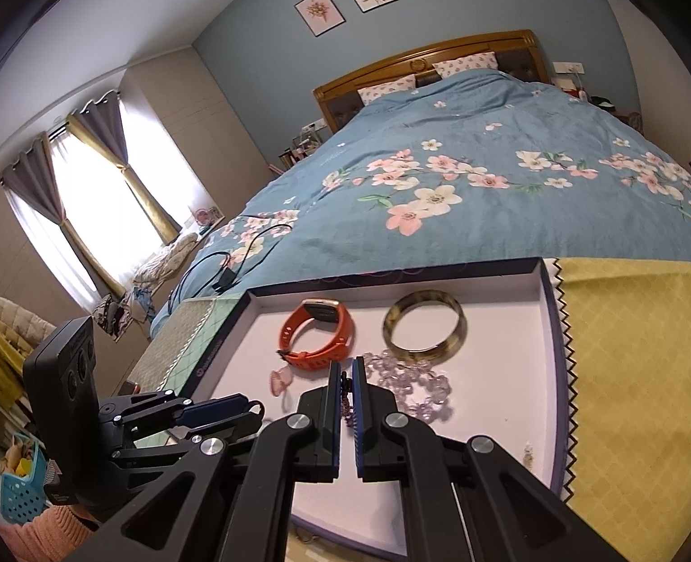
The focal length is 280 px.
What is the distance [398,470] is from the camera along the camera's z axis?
63 mm

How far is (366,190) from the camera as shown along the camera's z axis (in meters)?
0.56

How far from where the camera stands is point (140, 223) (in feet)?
6.52

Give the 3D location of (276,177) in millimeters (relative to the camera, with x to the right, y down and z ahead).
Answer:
(-750, -1140, 2823)

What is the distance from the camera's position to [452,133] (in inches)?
29.83

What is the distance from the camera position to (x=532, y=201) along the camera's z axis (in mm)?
365

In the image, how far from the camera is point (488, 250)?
0.34 meters

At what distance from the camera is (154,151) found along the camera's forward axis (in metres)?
1.96

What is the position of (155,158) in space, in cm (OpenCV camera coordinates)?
(-178.9, -120.3, 197.9)

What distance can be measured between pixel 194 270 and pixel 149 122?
2.07 metres

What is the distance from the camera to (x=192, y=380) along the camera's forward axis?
0.770 ft

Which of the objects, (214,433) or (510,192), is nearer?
(214,433)

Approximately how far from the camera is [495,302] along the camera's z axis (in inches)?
7.26

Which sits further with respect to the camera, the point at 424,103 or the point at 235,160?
the point at 235,160

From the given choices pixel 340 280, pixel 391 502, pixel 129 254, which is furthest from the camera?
pixel 129 254

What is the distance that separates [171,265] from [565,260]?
233.3 cm

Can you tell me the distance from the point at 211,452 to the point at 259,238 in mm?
852

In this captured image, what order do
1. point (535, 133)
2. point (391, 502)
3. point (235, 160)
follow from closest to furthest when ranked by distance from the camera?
point (391, 502)
point (535, 133)
point (235, 160)

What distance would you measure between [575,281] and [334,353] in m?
0.19

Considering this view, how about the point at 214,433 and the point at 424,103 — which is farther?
the point at 424,103

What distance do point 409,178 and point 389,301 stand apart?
41.8 cm

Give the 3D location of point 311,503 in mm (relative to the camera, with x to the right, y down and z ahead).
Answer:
(-21, 138, 130)

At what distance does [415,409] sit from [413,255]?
0.27 m
